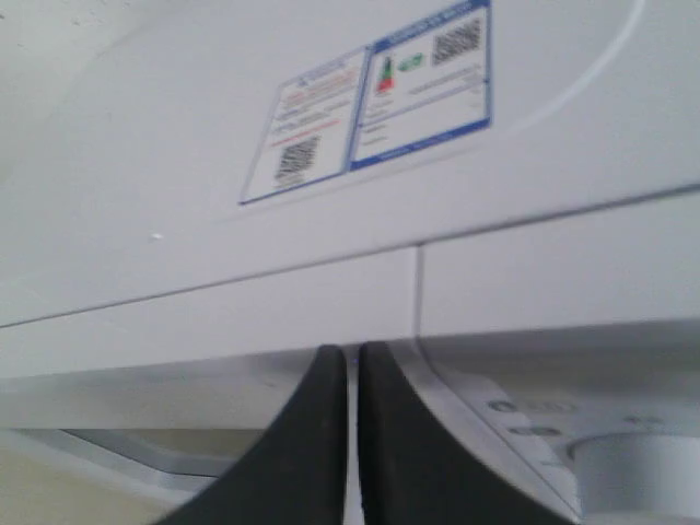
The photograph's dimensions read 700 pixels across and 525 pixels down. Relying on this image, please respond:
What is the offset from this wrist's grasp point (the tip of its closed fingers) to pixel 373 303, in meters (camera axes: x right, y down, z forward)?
(0.005, -0.018, 0.012)

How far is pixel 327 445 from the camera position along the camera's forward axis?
78mm

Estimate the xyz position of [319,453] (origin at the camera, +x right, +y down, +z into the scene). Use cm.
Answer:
(-0.4, 3.0, 7.5)

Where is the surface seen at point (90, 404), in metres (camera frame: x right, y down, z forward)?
(-0.103, 0.066, 0.218)

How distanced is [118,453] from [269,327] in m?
0.291

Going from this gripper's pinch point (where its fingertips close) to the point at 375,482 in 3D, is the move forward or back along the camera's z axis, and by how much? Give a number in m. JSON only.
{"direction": "back", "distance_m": 0.043}

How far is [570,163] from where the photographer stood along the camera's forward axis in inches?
4.82

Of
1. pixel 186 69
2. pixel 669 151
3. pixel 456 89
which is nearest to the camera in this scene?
pixel 669 151

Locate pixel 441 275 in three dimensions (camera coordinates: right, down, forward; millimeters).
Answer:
(22, 8, 126)

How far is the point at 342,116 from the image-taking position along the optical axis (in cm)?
19.3

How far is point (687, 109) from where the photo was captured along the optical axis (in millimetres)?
113

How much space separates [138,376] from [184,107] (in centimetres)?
16.5

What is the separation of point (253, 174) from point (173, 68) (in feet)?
0.620

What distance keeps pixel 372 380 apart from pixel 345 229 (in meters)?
0.064

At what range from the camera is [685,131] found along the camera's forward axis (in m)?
0.111

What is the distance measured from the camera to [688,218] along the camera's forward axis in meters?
0.101

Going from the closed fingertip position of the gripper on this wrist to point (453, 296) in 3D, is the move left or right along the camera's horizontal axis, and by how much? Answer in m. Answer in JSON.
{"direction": "right", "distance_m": 0.022}

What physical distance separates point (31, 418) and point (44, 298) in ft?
0.206

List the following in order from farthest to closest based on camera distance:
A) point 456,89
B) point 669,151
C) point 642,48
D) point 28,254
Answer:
point 28,254 > point 456,89 > point 642,48 > point 669,151

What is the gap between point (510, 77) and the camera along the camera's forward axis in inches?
6.01

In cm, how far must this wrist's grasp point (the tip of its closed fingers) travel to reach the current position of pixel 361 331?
1.5

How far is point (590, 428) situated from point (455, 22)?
134 mm

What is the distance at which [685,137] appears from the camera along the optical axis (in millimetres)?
110

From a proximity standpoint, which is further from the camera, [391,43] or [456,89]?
[391,43]

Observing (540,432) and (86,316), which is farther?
(86,316)

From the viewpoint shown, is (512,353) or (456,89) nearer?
(512,353)

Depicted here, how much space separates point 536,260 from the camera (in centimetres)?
11.4
